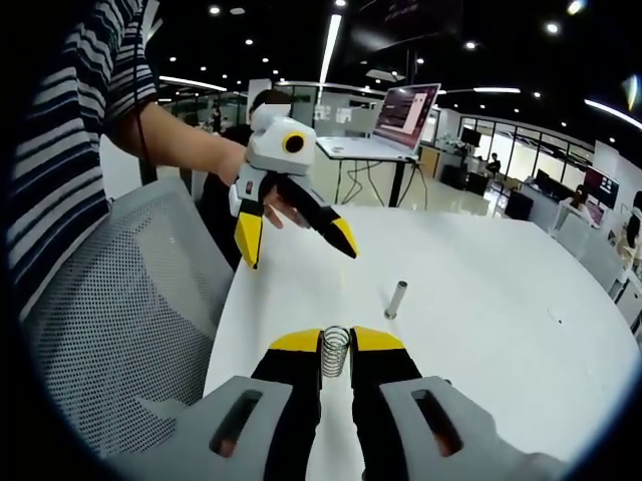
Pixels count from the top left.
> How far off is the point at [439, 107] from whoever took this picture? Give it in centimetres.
454.5
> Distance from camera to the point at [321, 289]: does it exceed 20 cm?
Yes.
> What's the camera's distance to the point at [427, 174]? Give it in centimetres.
430.3
